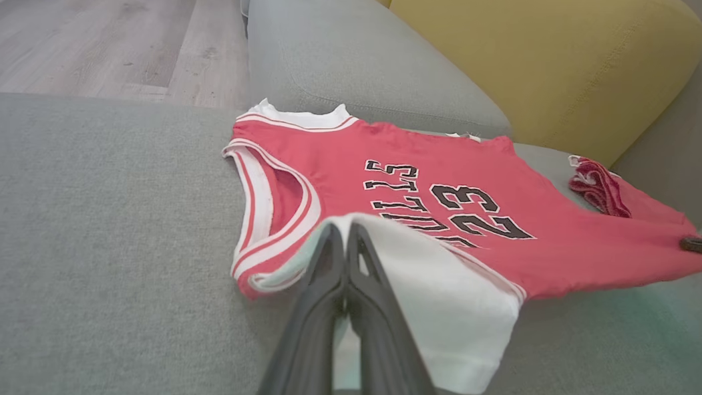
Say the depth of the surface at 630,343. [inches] 11.4 inches, roughly.
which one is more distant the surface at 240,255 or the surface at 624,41 The surface at 624,41, I'd say.
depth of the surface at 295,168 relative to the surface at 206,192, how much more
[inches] Something like 1.8 inches.
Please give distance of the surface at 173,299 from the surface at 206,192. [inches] 4.0 inches
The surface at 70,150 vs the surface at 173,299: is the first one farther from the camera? Yes
